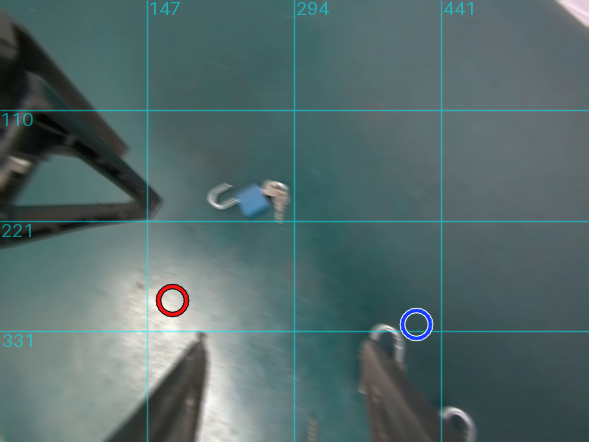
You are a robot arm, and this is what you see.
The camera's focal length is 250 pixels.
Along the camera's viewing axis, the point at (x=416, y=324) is 0.222 metres out.
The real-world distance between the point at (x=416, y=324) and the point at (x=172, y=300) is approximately 0.214 metres.
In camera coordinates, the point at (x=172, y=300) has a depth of 0.219 metres.
